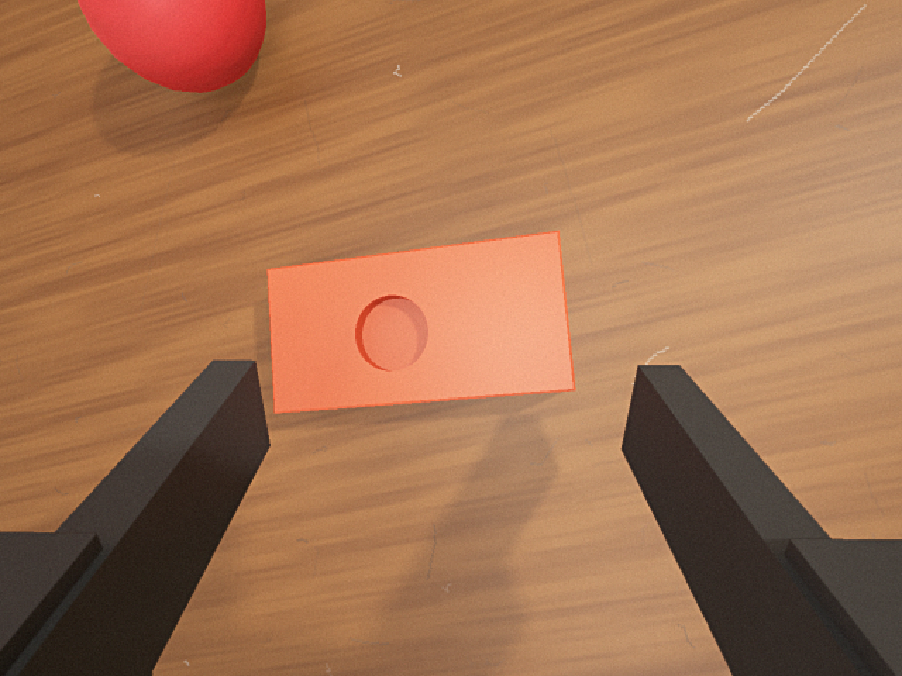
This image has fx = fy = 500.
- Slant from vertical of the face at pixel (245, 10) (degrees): 1
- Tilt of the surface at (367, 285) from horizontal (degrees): 0
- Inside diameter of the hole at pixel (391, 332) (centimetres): 1.7
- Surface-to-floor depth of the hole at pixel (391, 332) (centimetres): 0.5
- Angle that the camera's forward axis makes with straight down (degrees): 11
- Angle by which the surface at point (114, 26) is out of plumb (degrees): 39
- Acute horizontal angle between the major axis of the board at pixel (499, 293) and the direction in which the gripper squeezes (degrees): 5
